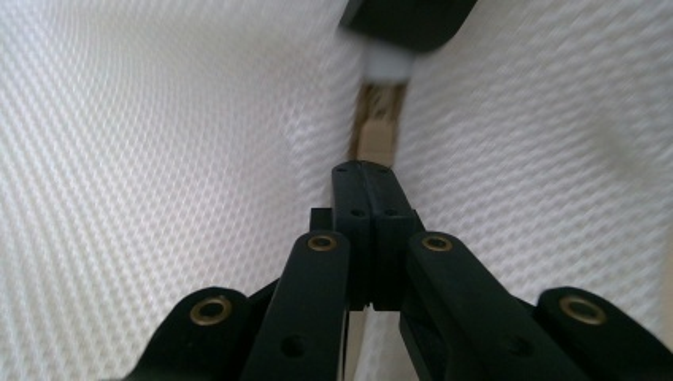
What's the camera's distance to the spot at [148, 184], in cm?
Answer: Approx. 15 cm
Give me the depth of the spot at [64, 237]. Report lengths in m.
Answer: Approx. 0.14 m
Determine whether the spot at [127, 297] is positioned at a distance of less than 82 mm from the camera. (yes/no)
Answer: No
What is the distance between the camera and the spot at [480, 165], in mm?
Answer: Approx. 129 mm
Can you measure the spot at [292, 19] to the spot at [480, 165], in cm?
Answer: Approx. 11 cm
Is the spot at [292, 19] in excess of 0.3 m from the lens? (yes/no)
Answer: No
